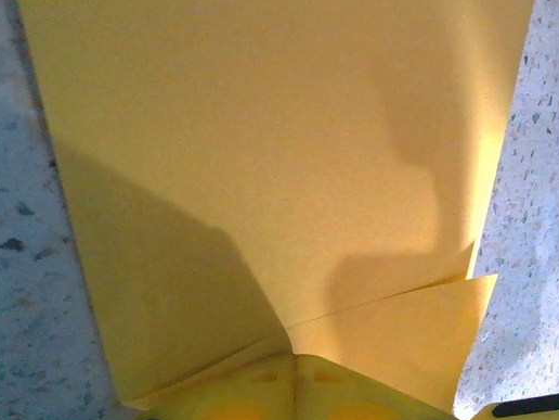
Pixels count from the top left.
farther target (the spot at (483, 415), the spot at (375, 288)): The spot at (483, 415)
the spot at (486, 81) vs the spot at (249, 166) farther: The spot at (486, 81)
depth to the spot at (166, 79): 6.1 centimeters
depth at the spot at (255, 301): 8.0 centimeters
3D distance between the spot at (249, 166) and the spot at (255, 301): 2.6 centimeters
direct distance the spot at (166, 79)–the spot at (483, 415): 14.7 centimeters
